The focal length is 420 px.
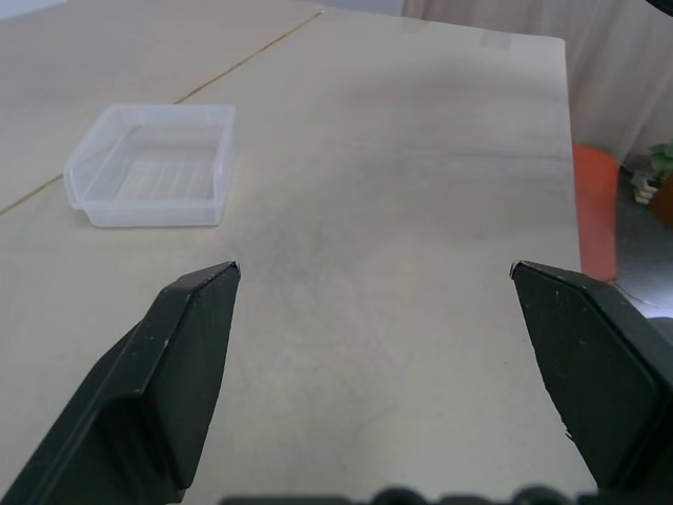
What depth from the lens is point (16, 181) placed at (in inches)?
11.50

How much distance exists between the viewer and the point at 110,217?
10.24 inches

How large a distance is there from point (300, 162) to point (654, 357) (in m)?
0.295

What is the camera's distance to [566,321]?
3.15 inches

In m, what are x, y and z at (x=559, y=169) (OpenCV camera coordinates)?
(0.187, -0.070, 0.344)

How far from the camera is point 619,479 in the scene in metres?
0.065

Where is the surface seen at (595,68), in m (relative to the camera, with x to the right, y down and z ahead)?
(0.735, -0.525, 1.160)

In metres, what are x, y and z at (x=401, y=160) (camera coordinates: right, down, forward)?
(0.053, -0.077, 0.342)

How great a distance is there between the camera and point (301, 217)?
28.2 centimetres

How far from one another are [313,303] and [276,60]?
37.5 centimetres

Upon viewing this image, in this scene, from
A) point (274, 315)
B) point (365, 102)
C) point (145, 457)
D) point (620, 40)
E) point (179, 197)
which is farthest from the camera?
point (620, 40)

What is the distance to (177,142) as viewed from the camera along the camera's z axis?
334 mm

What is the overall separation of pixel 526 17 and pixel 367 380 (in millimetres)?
1278

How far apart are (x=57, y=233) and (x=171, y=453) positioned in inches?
9.80

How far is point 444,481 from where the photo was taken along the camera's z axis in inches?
6.43

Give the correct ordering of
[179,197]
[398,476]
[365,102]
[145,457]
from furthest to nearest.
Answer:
[365,102] > [179,197] > [398,476] > [145,457]

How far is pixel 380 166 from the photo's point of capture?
1.095 feet

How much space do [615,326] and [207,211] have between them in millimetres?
240

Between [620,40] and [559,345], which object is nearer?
[559,345]

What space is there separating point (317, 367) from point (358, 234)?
0.102 m

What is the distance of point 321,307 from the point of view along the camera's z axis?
0.226 metres

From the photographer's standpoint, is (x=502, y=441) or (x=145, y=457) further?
(x=502, y=441)

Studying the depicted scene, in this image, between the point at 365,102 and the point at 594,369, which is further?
the point at 365,102
